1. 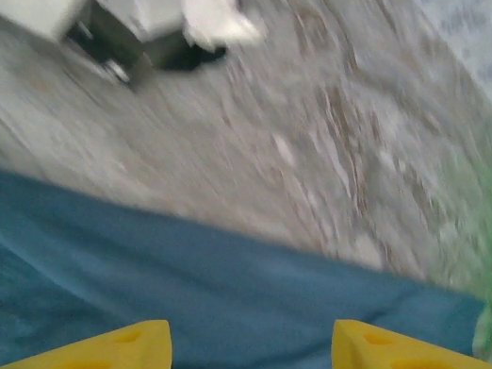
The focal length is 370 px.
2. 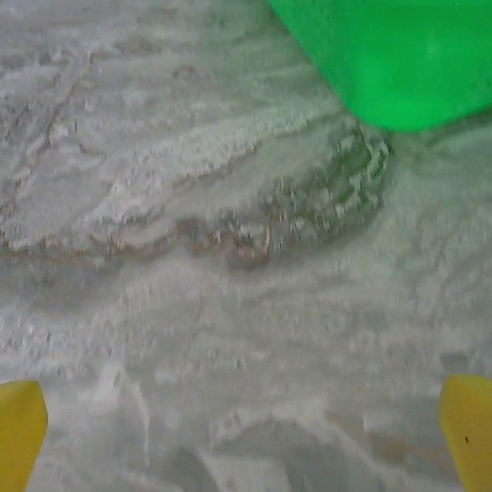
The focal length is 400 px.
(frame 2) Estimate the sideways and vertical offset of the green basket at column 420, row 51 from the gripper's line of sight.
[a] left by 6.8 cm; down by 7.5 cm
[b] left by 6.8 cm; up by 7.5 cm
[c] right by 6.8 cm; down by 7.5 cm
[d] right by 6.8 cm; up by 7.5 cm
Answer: [d] right by 6.8 cm; up by 7.5 cm
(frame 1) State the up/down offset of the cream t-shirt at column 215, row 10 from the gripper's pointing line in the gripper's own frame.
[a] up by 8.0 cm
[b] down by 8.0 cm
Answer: [a] up by 8.0 cm
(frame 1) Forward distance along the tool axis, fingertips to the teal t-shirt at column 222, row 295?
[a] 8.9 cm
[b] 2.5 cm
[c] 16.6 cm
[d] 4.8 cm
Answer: [c] 16.6 cm
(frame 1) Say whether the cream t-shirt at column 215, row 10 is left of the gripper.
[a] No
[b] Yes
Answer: [b] Yes
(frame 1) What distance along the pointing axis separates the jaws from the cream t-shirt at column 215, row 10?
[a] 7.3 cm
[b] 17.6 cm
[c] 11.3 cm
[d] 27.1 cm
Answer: [b] 17.6 cm
